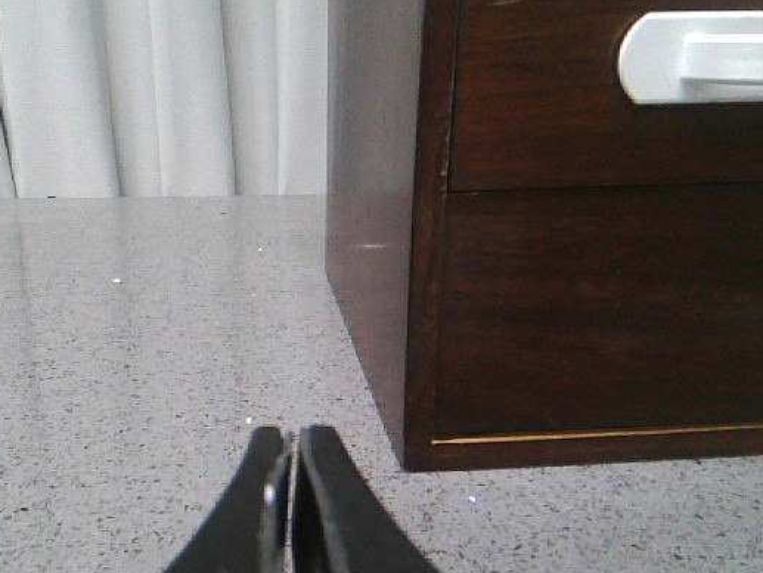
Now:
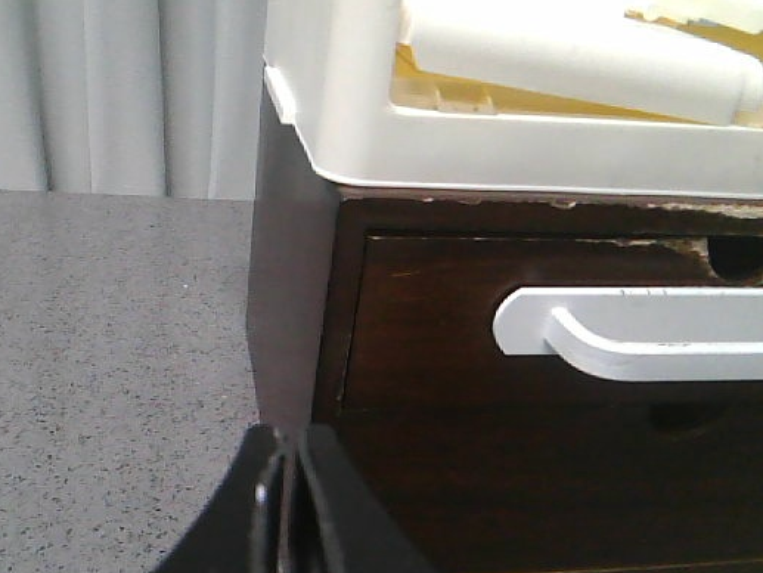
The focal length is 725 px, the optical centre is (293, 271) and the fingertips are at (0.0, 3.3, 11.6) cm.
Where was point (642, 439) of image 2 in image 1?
out of view
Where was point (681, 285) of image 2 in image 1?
out of view
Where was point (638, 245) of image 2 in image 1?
out of view
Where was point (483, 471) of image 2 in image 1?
[621, 279]
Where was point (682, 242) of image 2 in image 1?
out of view
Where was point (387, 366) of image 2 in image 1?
[496, 131]
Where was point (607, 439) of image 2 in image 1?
out of view
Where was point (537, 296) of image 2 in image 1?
[667, 20]
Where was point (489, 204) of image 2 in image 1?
out of view
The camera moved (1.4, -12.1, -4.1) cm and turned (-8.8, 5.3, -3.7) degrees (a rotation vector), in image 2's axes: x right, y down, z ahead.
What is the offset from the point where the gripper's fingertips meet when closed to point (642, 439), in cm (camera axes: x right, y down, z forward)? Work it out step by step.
Same point in image 1: out of view, so can't triangulate
Estimated depth: about 32.6 cm
Right of the camera: about 15.5 cm
Down from the camera: about 7.4 cm
From the fingertips = (right, down, depth) - fingertips = (15.5, 7.4, 32.6) - (0.0, 3.3, 11.6) = (15.5, 4.1, 21.0) cm
Between the fingers? no
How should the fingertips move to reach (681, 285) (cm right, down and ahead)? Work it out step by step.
Same point in image 1: out of view, so can't triangulate
Estimated depth: about 29.2 cm
Right of the camera: about 15.4 cm
Down from the camera: about 0.6 cm
From the fingertips = (right, down, depth) - fingertips = (15.4, 0.6, 29.2) - (0.0, 3.3, 11.6) = (15.4, -2.7, 17.6) cm
Between the fingers? no
